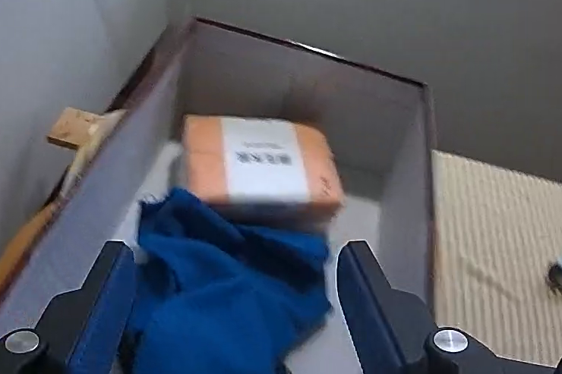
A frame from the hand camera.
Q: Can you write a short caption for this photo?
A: A gripper reaches into an open box holding a blue cloth and an orange and white package.
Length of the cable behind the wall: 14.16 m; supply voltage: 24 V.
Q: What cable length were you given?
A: 14.16 m
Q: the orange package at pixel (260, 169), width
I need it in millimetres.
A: about 110 mm
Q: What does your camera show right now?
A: I see the two fingers of my gripper over an open box with a crumpled blue cloth and an orange package with a white band inside, next to a ribbed beige surface.
